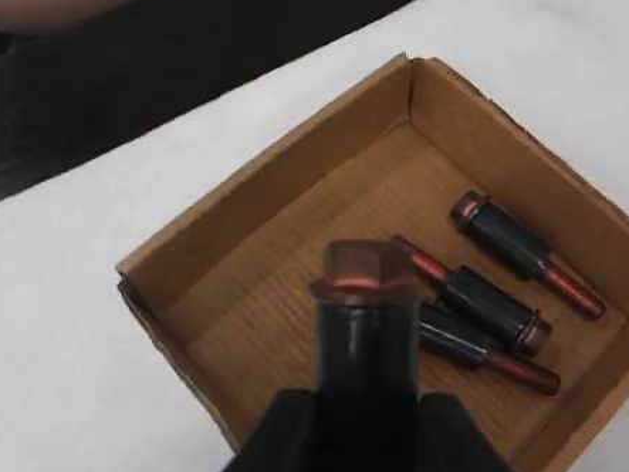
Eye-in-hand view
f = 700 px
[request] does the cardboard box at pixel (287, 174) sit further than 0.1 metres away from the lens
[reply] Yep
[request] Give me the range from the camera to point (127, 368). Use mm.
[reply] Maybe 278 millimetres.
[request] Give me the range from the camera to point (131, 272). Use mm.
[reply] It's 250 millimetres away.
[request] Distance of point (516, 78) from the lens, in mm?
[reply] Its depth is about 338 millimetres.
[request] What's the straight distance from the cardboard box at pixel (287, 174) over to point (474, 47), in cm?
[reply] Around 12.7 centimetres.
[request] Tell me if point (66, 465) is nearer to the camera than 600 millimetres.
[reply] Yep
